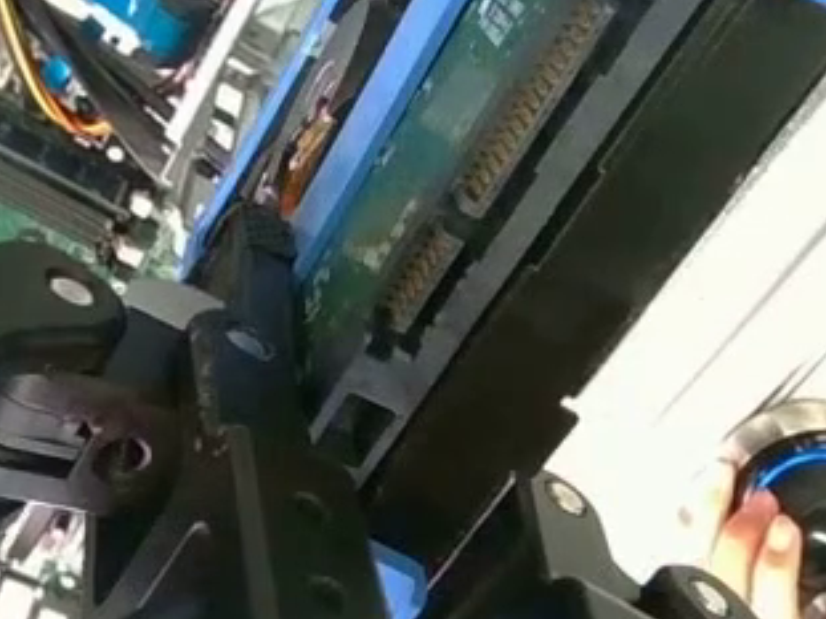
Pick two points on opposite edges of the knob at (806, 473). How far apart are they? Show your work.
True size ≈ 8.5 cm
Edges: (801, 401), (817, 594)
Size in the image = √((817 − 801)² + (594 − 401)²) = 194 px
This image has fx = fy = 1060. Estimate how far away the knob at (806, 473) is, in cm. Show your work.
Distance = focal length × true size ÷ size in the image = 1060 × 8.5 ÷ 194 = 46.4 cm
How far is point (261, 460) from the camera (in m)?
0.09
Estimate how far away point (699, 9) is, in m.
0.10
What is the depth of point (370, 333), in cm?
11.9
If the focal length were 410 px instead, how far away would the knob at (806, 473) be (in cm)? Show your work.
Distance = focal length × true size ÷ size in the image = 410 × 8.5 ÷ 194 = 18.0 cm
